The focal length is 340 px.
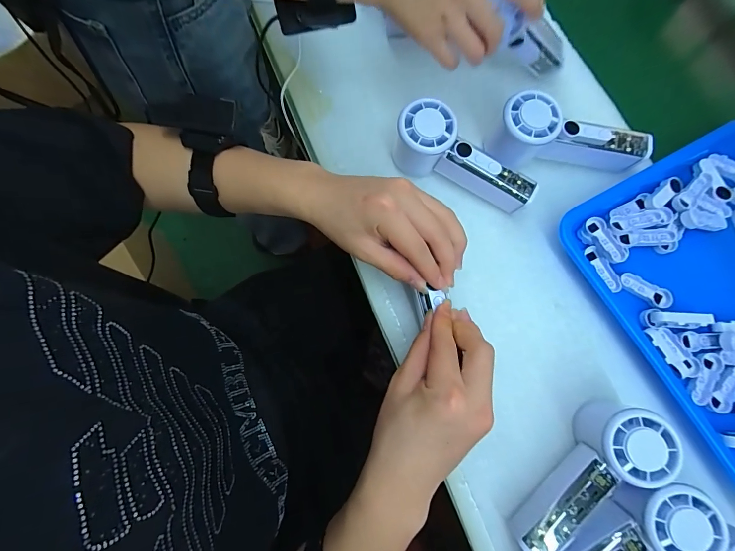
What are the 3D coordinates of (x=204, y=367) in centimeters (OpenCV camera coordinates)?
(-16.2, 9.1, 33.6)

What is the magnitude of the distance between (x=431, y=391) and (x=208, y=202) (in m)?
0.27

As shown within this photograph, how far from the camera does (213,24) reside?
0.38 m

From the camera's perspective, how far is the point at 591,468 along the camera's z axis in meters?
0.28

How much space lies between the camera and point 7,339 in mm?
181

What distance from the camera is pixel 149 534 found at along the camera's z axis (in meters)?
0.20

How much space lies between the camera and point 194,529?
9.37 inches

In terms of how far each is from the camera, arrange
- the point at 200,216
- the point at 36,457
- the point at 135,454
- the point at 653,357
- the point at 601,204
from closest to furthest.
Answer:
the point at 36,457 < the point at 135,454 < the point at 653,357 < the point at 601,204 < the point at 200,216

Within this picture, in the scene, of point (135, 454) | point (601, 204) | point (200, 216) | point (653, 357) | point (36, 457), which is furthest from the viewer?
point (200, 216)

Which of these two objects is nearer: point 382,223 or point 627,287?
point 382,223

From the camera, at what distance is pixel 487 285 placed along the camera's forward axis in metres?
0.36

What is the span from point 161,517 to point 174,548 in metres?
0.02

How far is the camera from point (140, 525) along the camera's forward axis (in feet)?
0.65

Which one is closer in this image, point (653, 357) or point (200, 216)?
point (653, 357)

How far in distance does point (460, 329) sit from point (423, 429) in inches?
3.33

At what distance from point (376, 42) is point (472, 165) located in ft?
0.72

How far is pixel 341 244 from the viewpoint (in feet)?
1.00

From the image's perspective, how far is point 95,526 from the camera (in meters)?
0.18

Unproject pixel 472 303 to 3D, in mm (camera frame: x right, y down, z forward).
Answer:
(110, 29, 353)

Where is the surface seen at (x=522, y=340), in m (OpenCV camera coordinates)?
(0.158, 0.066, 0.347)

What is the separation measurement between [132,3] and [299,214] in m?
0.26

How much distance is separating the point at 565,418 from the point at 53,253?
44.5cm

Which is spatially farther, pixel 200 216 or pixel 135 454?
pixel 200 216
